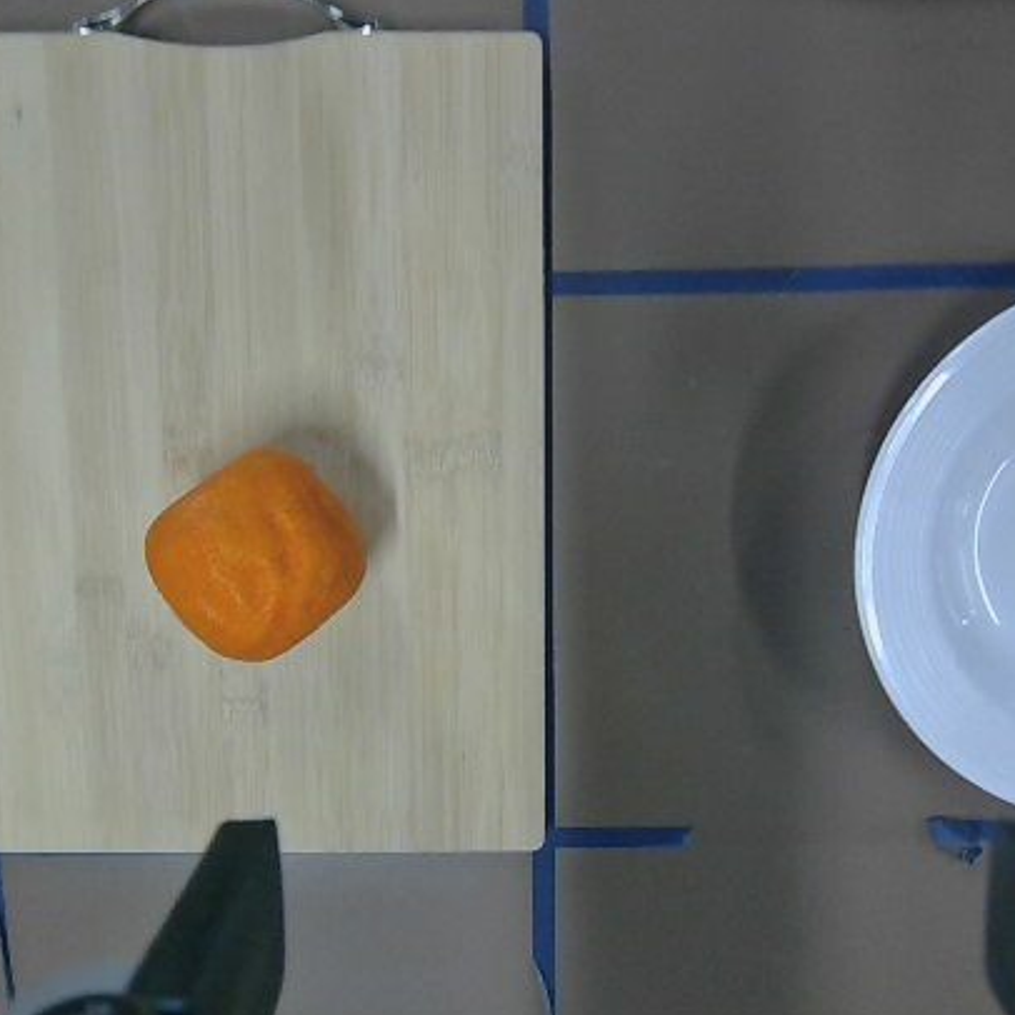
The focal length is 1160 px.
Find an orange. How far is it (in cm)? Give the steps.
Position in the image: (256, 556)
Edges: (177, 616), (335, 498)
Span in the image = sqrt((335 - 177)^2 + (616 - 498)^2) = 197 px
Physical span ≈ 6.8 cm
Depth = focal length * physical span / span in the image = 1160 * 6.8 / 197 = 40.0 cm
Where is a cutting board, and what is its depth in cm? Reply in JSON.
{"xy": [198, 256], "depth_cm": 41.1}
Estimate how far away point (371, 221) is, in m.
0.406
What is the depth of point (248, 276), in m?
0.412
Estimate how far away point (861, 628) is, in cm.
45.7
